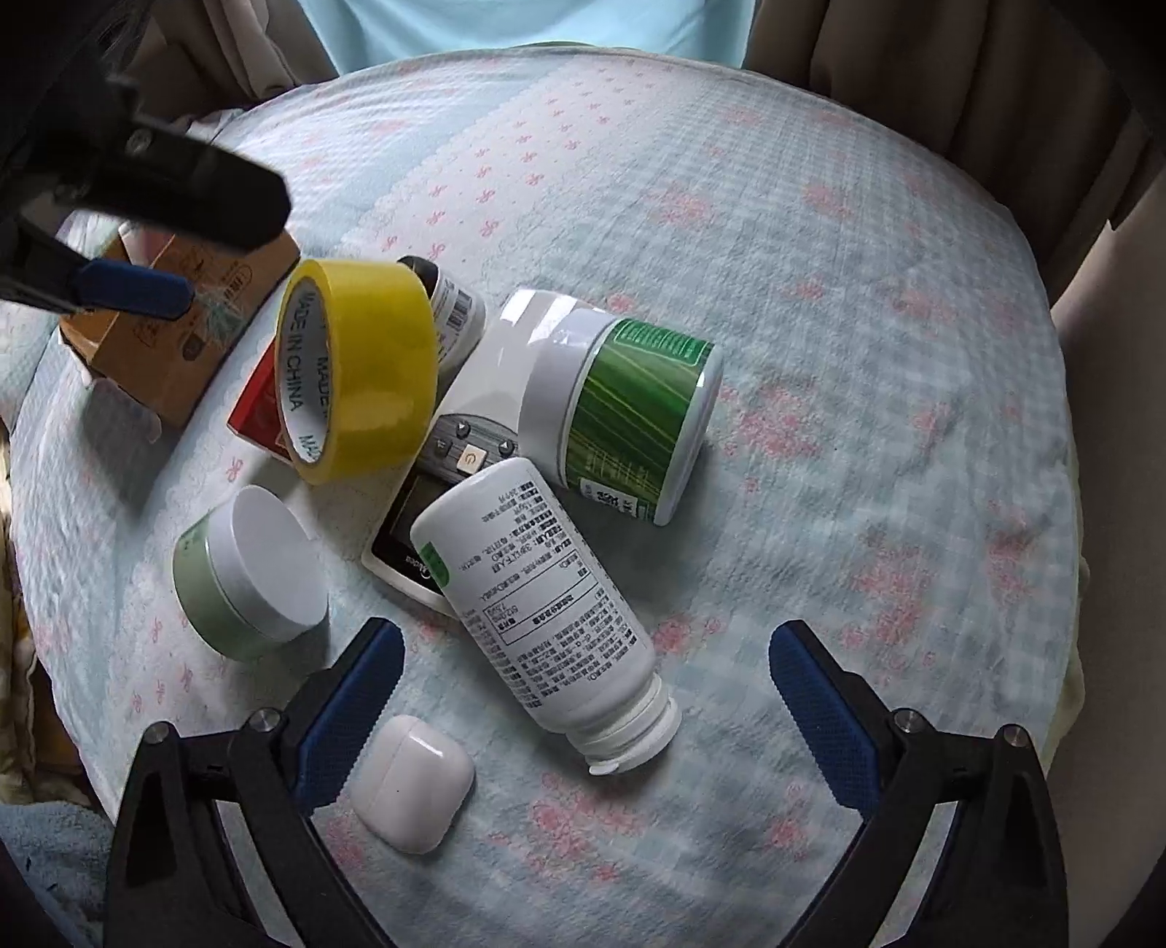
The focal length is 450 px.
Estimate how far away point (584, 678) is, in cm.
12.3
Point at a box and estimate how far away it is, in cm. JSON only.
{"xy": [253, 419], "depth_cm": 17.8}
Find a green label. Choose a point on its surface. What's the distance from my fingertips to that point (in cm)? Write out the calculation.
Where the fingertips would meet: pixel (587, 622), depth ≈ 12.9 cm
Green label: pixel (638, 389), depth ≈ 13.1 cm
Forward = object depth - fingertip depth = 13.1 - 12.9 = 0.2 cm
Right of the fingertips ≈ 1.5 cm
Down from the fingertips ≈ -6.9 cm
Total distance = √(forward² + right² + down²) = √(0.2² + 1.5² + (-6.9)²) = 7.1 cm
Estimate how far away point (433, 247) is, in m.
0.246
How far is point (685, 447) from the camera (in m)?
0.130
